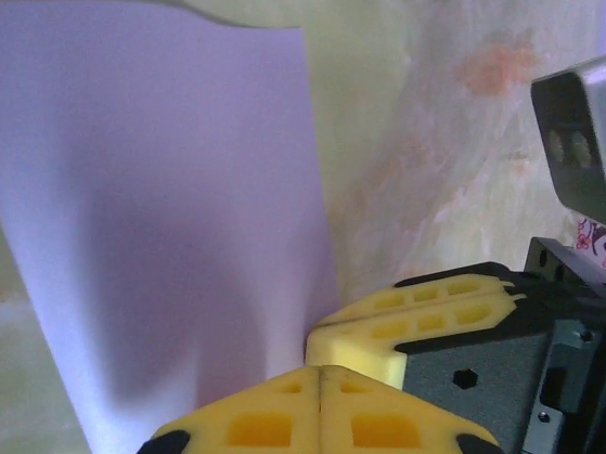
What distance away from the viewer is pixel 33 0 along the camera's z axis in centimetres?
7.5

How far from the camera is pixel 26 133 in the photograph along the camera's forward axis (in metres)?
0.076

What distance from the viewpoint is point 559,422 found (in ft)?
0.360

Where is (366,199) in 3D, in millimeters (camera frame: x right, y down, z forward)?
(24, -10, 159)

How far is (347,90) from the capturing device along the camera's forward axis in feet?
0.465

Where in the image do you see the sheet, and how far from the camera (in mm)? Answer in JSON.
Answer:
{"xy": [153, 185], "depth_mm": 95}

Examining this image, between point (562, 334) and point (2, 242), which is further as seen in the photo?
point (562, 334)

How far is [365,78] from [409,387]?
102mm

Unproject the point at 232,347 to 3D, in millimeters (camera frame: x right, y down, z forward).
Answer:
(-19, 33, 118)

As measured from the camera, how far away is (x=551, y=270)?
5.65 inches

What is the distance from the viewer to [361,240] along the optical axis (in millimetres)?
159

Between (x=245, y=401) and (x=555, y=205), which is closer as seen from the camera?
(x=245, y=401)

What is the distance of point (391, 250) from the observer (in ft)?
0.580

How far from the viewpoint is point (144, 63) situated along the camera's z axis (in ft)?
0.296

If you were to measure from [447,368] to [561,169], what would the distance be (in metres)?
0.071

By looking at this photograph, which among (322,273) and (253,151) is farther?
(322,273)

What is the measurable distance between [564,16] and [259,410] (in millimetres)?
405
